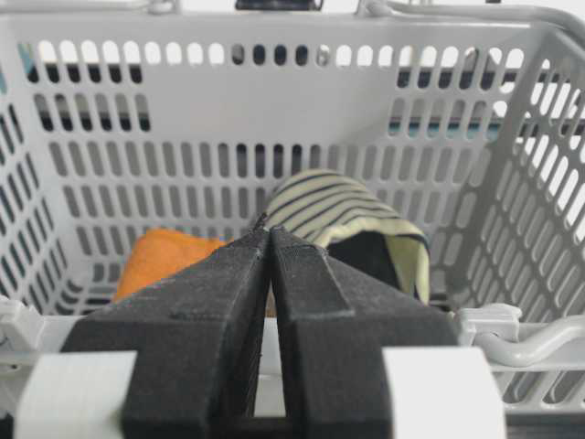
How far away from the viewer does the basket walls at (274, 110) sit? -> 43.5 cm
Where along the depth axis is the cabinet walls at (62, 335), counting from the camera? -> not found
